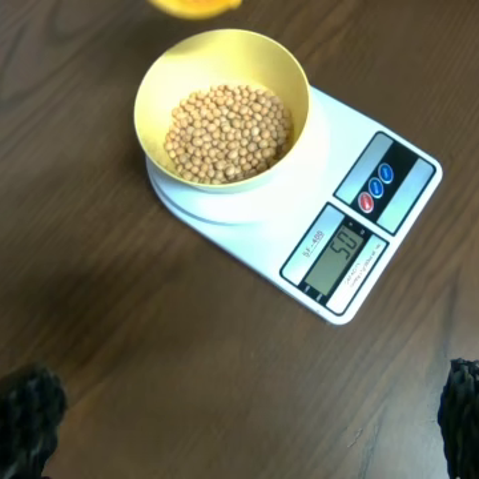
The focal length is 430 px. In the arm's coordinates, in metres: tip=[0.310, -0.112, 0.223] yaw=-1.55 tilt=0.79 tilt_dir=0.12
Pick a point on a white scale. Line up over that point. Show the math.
White scale: pixel (314, 232)
Going straight down, the gripper lands at: (283, 389)
Offset right in the picture ≈ 0.024 m
Offset up in the picture ≈ 0.111 m
Picture right, in the arm's axes = (cos(yaw), sin(yaw)) = (cos(-1.55), sin(-1.55)) = (0.021, -1.000)
Picture up, in the arm's axes = (-sin(yaw), cos(yaw)) = (1.000, 0.021)
Move = offset right · picture right + offset up · picture up = 0.024 · (0.021, -1.000) + 0.111 · (1.000, 0.021) = (0.112, -0.022) m
New position = tip + move = (0.310, -0.112) + (0.112, -0.022) = (0.422, -0.134) m
Distance to move = √(0.112² + (-0.022)²) = 0.114 m
Lined up already (within 0.02 m)? 0.114 ≥ 0.02, so no
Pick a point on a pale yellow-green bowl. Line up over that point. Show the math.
Pale yellow-green bowl: pixel (232, 57)
Going straight down, the gripper lands at: (283, 389)
Offset right in the picture ≈ -0.032 m
Offset up in the picture ≈ 0.232 m
Picture right, in the arm's axes = (cos(yaw), sin(yaw)) = (cos(-1.55), sin(-1.55)) = (0.021, -1.000)
Picture up, in the arm's axes = (-sin(yaw), cos(yaw)) = (1.000, 0.021)
Move = offset right · picture right + offset up · picture up = -0.032 · (0.021, -1.000) + 0.232 · (1.000, 0.021) = (0.231, 0.037) m
New position = tip + move = (0.310, -0.112) + (0.231, 0.037) = (0.541, -0.075) m
Distance to move = √(0.231² + 0.037²) = 0.234 m
Lined up already (within 0.02 m)? 0.234 ≥ 0.02, so no
